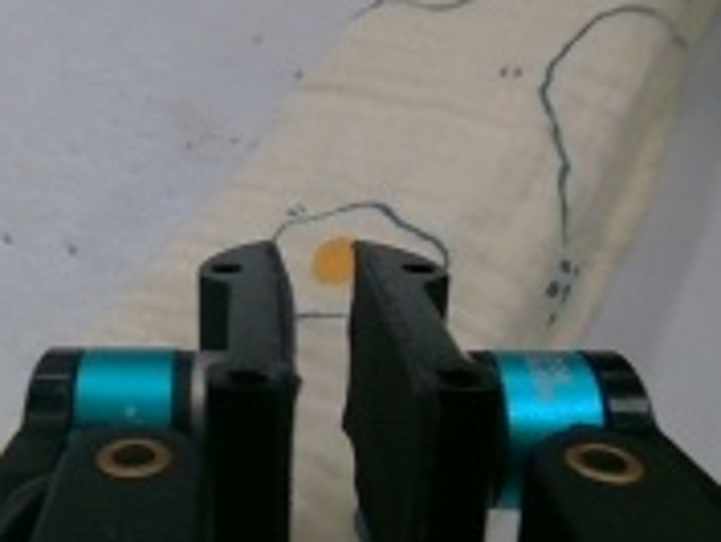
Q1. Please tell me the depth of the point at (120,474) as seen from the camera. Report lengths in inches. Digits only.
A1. 2.6

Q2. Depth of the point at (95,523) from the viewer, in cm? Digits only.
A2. 6.0

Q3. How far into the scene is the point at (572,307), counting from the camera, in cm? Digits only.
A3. 18.4

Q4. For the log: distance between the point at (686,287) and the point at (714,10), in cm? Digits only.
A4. 10.7

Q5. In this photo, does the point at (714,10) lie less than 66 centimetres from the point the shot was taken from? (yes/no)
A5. Yes

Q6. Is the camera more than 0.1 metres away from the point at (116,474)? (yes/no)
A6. No

